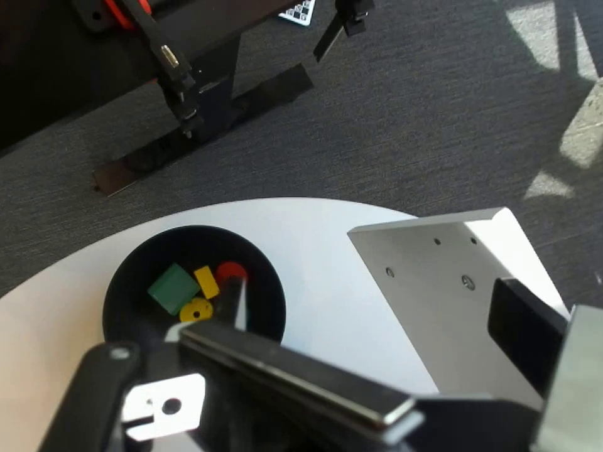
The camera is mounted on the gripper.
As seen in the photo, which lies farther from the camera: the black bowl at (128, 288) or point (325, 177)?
Probably point (325, 177).
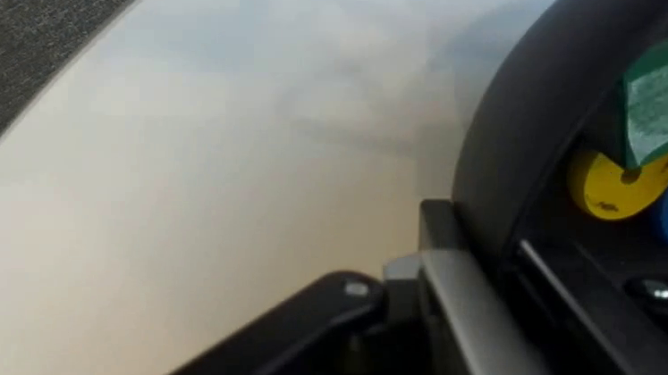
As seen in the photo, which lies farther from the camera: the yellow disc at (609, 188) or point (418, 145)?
Probably point (418, 145).
